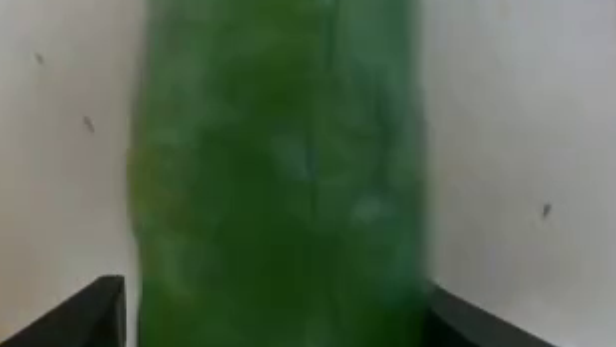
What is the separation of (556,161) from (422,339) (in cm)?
3.0

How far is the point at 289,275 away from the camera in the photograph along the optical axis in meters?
0.086

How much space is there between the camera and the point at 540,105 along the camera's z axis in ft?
0.282

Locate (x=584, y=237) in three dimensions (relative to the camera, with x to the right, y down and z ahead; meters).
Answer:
(0.035, 0.008, 0.091)

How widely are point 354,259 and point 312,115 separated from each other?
20mm

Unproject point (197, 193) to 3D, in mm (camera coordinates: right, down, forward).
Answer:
(-15, 3, 85)

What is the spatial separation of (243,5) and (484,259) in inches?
1.87

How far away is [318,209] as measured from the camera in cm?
8.5

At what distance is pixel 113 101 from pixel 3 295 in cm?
4.1

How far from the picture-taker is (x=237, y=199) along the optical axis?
0.085 meters

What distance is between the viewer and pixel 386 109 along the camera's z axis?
3.42 inches

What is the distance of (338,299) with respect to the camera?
0.287 ft

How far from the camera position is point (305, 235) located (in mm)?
86

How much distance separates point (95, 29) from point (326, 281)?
0.047 meters

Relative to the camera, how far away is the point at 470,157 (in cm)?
8.9

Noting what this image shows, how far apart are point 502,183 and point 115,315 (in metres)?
0.056

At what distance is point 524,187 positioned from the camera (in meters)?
0.090

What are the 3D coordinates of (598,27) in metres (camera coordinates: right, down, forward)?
(0.033, -0.017, 0.083)
